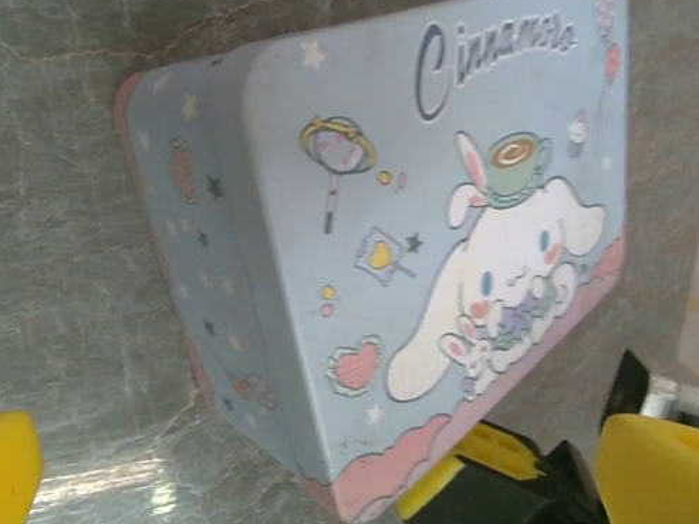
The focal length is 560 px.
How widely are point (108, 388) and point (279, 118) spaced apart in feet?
0.370

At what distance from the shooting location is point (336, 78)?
0.389 ft

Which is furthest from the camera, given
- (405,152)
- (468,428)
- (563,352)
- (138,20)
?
(563,352)

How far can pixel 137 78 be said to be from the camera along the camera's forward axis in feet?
0.506

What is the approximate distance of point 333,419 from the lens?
0.139m

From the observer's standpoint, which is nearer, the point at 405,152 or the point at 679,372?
the point at 405,152

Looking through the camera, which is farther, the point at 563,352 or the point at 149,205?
the point at 563,352

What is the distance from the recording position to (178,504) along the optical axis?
0.202 metres

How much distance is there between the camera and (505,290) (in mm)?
183

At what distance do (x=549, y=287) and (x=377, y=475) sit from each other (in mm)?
94

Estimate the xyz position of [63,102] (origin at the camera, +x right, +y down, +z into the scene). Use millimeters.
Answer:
(-80, -44, 148)

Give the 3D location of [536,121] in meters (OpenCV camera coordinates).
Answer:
(0.058, -0.044, 0.176)

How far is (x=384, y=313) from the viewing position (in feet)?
0.472

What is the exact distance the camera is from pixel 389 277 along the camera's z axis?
14.2 centimetres

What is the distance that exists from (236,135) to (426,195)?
5.6 centimetres

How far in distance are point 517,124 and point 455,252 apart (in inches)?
1.76

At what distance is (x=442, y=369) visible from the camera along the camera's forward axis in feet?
0.547

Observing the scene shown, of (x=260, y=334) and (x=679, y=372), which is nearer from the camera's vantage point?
(x=260, y=334)

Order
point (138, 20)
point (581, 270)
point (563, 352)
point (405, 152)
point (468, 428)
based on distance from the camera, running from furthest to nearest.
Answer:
point (563, 352) → point (581, 270) → point (468, 428) → point (138, 20) → point (405, 152)

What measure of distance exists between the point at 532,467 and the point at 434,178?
5.91 inches

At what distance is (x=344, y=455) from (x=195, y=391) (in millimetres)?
76

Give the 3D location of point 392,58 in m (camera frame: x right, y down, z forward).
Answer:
(0.010, -0.047, 0.128)

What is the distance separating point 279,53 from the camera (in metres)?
0.109
